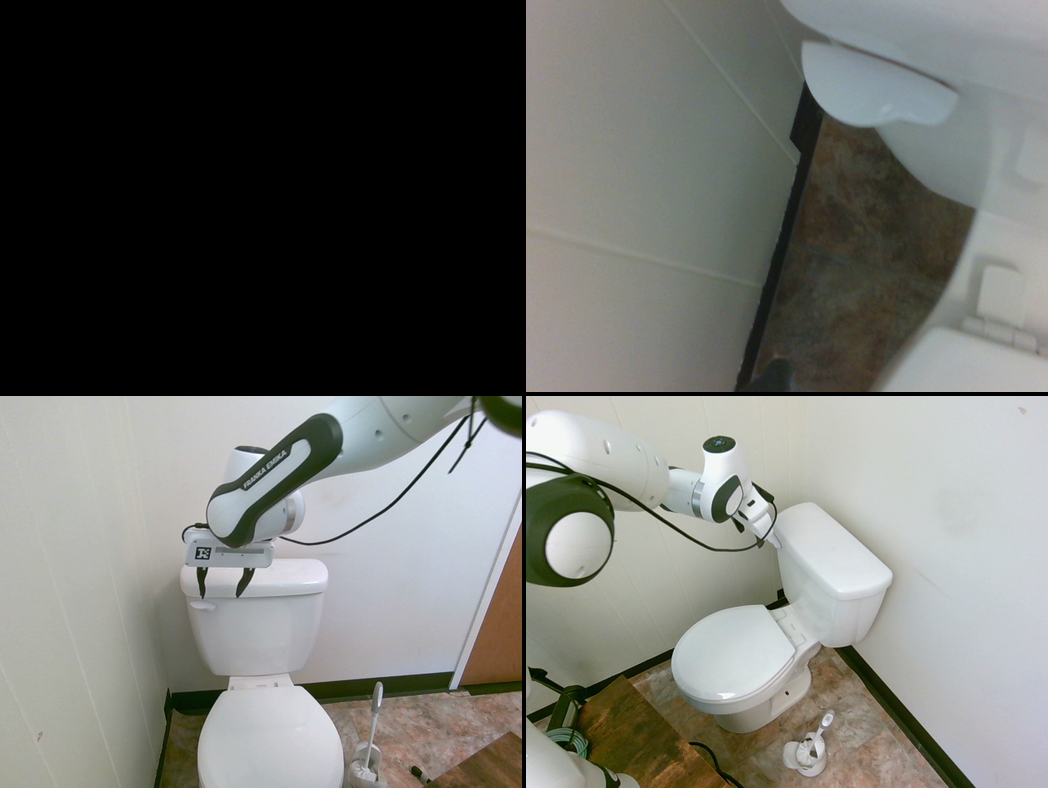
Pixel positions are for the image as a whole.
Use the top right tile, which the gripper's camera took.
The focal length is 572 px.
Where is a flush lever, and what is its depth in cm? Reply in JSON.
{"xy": [877, 89], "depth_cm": 25.3}
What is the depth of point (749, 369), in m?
0.853
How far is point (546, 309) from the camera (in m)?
0.384
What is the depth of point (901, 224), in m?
0.913
